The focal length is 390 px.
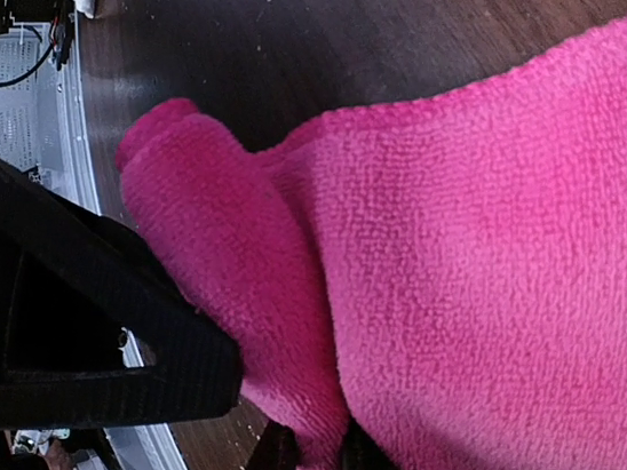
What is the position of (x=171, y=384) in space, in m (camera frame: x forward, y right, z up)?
(0.066, -0.027, -0.028)

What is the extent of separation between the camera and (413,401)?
68 mm

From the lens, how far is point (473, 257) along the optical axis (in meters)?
0.063

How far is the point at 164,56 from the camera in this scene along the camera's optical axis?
0.501ft

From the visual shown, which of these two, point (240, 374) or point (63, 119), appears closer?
point (240, 374)

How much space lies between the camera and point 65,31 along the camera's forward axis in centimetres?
31.2

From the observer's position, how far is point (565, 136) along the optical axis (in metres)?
0.051

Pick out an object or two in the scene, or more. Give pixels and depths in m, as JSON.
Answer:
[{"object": "towel", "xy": [491, 265], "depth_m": 0.061}]

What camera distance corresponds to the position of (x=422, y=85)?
0.237 ft

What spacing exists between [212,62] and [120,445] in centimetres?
61.8

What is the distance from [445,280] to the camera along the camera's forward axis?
0.219ft

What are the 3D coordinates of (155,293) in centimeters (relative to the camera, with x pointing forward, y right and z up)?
(6.8, -3.0, -1.1)

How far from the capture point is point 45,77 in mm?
493

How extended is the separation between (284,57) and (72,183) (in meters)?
0.350

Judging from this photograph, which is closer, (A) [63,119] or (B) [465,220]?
(B) [465,220]

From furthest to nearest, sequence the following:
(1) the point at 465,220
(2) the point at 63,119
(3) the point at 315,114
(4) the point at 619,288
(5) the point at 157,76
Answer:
1. (2) the point at 63,119
2. (5) the point at 157,76
3. (3) the point at 315,114
4. (1) the point at 465,220
5. (4) the point at 619,288

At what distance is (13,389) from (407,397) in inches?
3.13

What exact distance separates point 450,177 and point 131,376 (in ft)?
0.230
